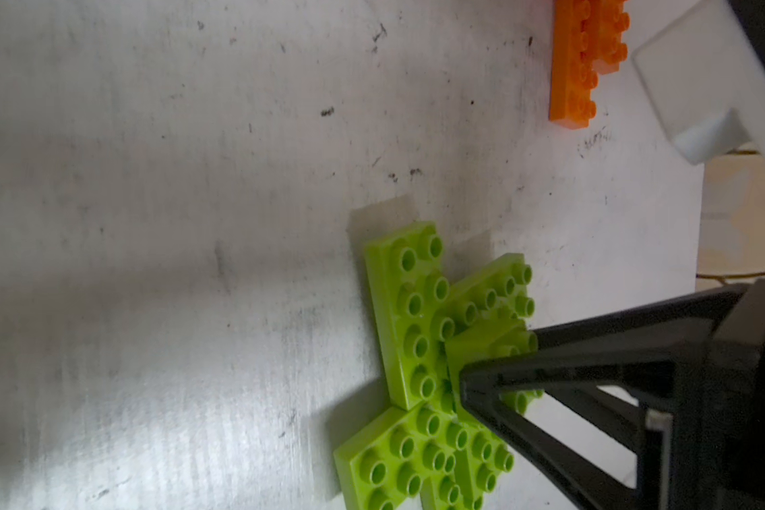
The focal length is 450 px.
Q: Guess the length of the lime-green studded plastic brick near (409, 285). Answer in millimetres.
A: ~64 millimetres
Q: The lime-green studded plastic brick near (409, 285) — depth? Answer in millimetres.
A: ~173 millimetres
